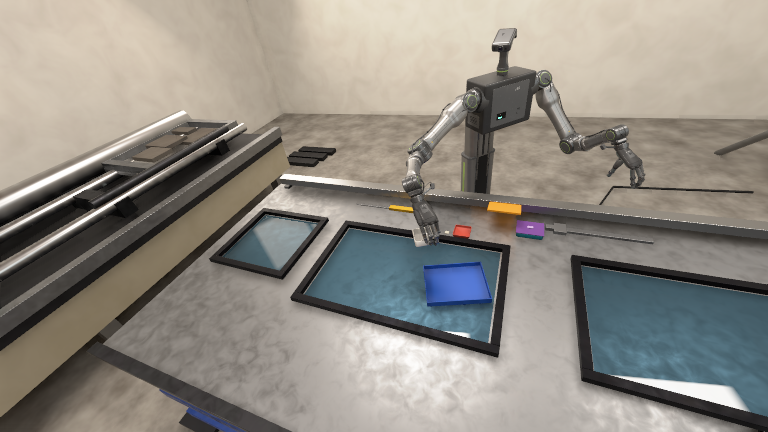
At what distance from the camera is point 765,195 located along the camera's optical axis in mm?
2857

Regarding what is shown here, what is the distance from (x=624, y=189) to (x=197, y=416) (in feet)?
13.28

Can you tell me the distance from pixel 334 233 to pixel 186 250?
1700 mm

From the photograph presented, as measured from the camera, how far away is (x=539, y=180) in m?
3.50

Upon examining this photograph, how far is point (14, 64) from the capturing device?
3.04m

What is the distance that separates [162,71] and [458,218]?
4.70m

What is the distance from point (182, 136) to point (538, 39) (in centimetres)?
459.8

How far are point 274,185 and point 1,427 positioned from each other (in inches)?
110.71

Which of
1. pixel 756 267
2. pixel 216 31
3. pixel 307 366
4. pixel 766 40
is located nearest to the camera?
pixel 307 366

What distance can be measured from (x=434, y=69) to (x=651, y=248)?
14.081 ft

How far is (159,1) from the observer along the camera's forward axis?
4.14 metres

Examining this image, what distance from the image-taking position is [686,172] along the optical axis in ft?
10.73

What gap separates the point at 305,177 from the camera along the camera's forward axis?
2307 mm

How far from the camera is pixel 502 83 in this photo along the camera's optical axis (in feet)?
5.68

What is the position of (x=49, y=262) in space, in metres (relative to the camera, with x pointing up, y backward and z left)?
(-0.334, -2.237, 2.399)

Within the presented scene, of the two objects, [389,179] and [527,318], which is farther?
[389,179]

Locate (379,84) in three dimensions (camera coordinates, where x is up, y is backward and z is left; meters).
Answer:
(2.291, -5.433, 0.078)

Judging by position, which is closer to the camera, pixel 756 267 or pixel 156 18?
pixel 756 267

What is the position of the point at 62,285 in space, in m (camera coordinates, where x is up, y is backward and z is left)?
(-0.436, -1.956, 2.016)

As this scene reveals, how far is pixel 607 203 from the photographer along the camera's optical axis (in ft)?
10.00

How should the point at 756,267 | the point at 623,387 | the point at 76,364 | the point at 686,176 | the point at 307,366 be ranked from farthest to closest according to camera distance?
the point at 686,176
the point at 76,364
the point at 756,267
the point at 307,366
the point at 623,387

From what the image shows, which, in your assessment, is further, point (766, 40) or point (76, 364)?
point (766, 40)

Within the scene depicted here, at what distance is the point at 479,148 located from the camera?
219.1 cm
